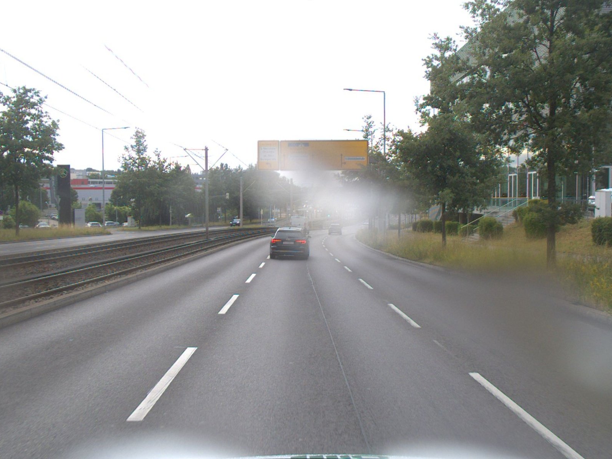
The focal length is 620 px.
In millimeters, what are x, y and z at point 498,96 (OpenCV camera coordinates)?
(4787, -3147, 15305)

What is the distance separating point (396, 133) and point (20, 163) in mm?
34572

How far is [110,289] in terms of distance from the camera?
46.2 feet

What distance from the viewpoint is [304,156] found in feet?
184

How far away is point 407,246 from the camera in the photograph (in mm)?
31760

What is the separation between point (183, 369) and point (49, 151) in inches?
1845

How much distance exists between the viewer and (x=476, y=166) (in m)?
28.0

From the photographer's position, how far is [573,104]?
48.6ft

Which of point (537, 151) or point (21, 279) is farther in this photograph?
point (21, 279)

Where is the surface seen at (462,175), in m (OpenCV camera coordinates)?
(7.22, -2.38, 28.51)

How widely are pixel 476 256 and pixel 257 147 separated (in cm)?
3629

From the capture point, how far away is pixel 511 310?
38.7 ft

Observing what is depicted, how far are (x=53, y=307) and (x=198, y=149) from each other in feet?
142

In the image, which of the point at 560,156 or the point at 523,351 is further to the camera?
the point at 560,156

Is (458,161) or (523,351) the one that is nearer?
(523,351)

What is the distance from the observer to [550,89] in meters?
14.9

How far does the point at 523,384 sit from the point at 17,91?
51434 millimetres

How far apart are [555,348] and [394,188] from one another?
105ft

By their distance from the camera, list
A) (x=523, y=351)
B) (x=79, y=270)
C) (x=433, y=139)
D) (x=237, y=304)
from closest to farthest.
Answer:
(x=523, y=351)
(x=237, y=304)
(x=79, y=270)
(x=433, y=139)

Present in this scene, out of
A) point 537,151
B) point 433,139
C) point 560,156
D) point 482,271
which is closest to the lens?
point 537,151

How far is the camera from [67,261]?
77.6 ft

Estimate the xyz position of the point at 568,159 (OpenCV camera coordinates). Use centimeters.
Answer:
(702, -179, 1652)

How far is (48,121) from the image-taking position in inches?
2029
